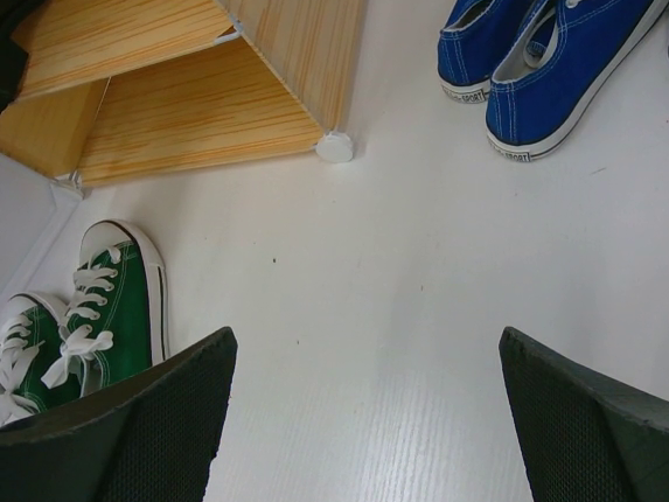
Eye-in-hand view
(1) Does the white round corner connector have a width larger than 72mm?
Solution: no
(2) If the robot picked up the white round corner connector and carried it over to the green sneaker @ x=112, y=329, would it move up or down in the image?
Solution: down
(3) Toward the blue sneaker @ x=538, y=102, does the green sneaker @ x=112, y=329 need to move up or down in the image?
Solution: up
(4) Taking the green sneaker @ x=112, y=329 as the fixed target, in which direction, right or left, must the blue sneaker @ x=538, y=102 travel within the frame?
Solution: left
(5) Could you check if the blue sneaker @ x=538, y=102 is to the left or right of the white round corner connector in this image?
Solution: right
